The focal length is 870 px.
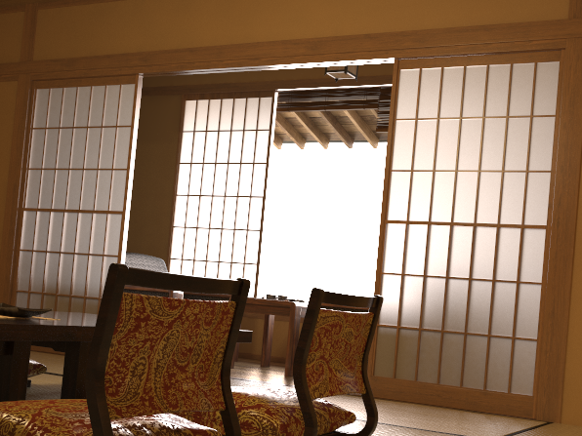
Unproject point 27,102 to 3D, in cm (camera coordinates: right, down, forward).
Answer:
(-189, -82, 650)

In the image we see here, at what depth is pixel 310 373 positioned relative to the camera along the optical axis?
9.16 feet

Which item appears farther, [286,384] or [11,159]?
[11,159]

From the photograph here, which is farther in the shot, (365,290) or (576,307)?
(365,290)

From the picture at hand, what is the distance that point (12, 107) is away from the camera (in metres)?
6.59

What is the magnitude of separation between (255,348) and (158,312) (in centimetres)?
518

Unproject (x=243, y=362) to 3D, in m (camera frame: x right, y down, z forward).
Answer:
(-0.37, 1.12, 6.71)

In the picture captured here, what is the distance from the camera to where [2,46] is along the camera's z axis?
265 inches

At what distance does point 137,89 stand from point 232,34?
82 cm

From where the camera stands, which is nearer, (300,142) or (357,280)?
(300,142)

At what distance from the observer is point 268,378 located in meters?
5.44

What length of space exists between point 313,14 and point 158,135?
121 inches

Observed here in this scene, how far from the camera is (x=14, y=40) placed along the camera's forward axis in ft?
21.9

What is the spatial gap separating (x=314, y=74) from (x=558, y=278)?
137 inches

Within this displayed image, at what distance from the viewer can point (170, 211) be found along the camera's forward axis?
7.89m

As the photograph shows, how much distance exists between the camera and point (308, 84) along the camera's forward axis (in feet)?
23.9

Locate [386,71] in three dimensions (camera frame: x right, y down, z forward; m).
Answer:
(0.76, -1.16, 6.91)

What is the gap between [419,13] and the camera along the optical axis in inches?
195

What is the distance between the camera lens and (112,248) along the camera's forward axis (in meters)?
8.71

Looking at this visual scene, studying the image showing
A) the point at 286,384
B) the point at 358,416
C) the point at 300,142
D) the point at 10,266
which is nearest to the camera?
the point at 358,416

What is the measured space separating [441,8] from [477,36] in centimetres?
29

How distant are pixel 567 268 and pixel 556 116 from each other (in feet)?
2.65

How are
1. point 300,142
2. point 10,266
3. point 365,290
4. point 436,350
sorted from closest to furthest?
1. point 10,266
2. point 436,350
3. point 300,142
4. point 365,290
